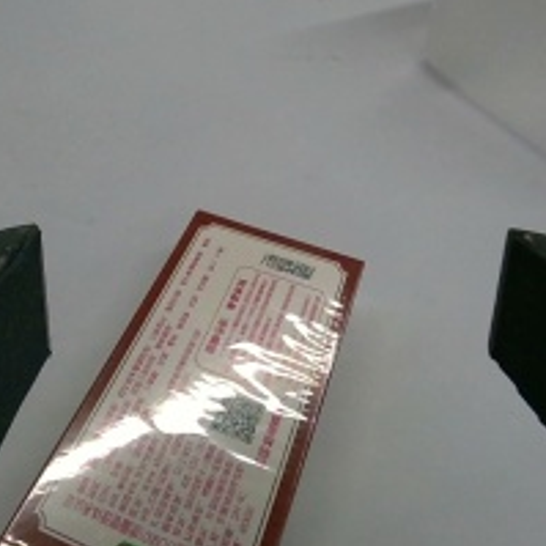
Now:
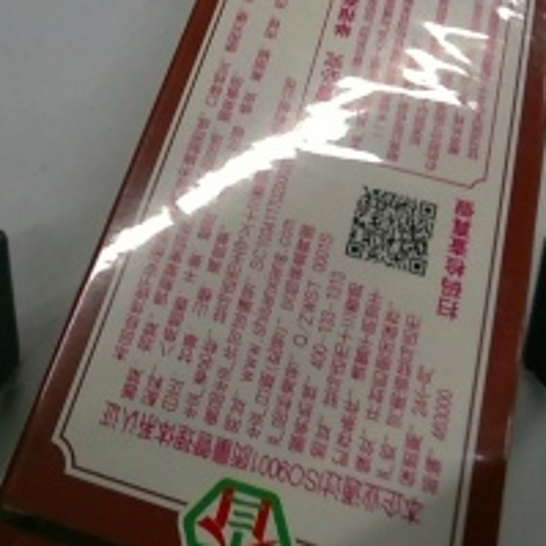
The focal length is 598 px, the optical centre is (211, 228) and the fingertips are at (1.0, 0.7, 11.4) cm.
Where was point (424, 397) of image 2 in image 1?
[238, 509]
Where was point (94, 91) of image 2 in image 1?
[91, 321]
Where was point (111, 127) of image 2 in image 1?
[97, 343]
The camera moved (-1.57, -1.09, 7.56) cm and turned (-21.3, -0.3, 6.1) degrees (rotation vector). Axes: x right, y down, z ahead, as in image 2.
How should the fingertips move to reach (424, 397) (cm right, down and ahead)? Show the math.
Same point in image 1: (238, 509)
Lens distortion: small
With the camera's turn undone = (238, 509) rotated by (21.3, 0.3, -6.1) degrees = (254, 265)
Parallax in x = 254 - 424 = -170 px
Pixels from centre = 254 - 211 = 43 px
Depth = (focal length * move right - pixels from centre * move ahead) / parallax = (598 * (-1.57) - 43 * 7.56) / (-170) = (-938.86 - 325.08) / (-170) = -1263.94 / (-170) = 7.4 cm
Right of the camera = (x - centre x) * depth / focal length = (424 - 211) * 7.4 / 598 = 2.6 cm
Down from the camera = (y - centre y) * depth / focal length = (397 - 228) * 7.4 / 598 = 2.1 cm
From the fingertips = (right, down, depth) - fingertips = (2.6, 2.1, 7.4) - (1.0, 0.7, 11.4) = (1.6, 1.4, -4.0) cm
Between the fingers? maybe
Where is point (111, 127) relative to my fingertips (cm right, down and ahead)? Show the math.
Same point in image 1: (97, 343)
Lens distortion: small, but the point shifts too little to triangulate reliably
Estimated depth ≈ 12.1 cm
Right of the camera = (x - centre x) * depth / focal length = (111 - 211) * 12.1 / 598 = -2.0 cm
Down from the camera = (y - centre y) * depth / focal length = (127 - 228) * 12.1 / 598 = -2.0 cm
From the fingertips = (right, down, depth) - fingertips = (-2.0, -2.0, 12.1) - (1.0, 0.7, 11.4) = (-3.0, -2.7, 0.7) cm
Between the fingers? no
